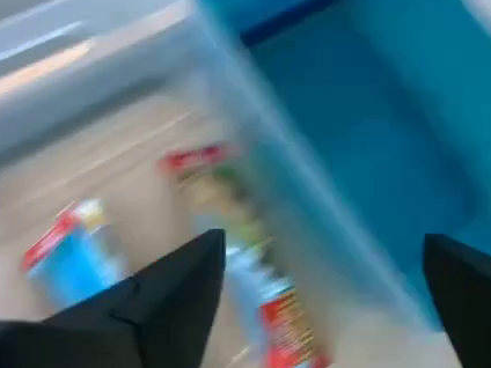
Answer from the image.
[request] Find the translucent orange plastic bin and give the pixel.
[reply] Not found.
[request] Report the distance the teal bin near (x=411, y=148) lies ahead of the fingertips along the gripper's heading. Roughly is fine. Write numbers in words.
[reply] Fourteen centimetres.
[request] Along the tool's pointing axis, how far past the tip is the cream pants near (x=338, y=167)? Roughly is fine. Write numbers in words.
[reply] Not in this picture.
